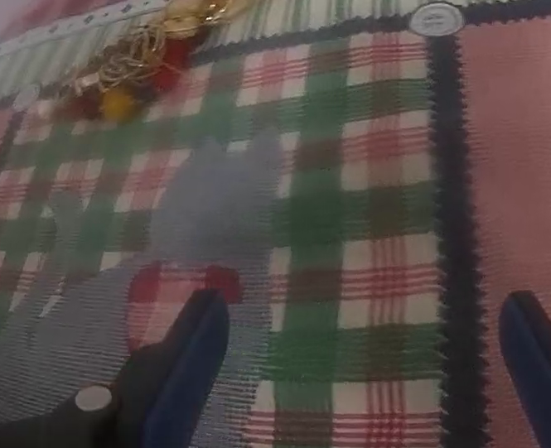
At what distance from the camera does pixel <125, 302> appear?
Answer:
0.187 metres.
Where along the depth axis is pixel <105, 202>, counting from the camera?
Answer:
0.216 metres.
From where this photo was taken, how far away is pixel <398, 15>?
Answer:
0.205 metres.
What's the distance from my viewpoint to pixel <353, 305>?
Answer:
0.156 metres.
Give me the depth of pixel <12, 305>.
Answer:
0.208 metres.
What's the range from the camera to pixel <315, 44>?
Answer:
0.214 metres.
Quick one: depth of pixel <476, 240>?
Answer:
0.149 metres.
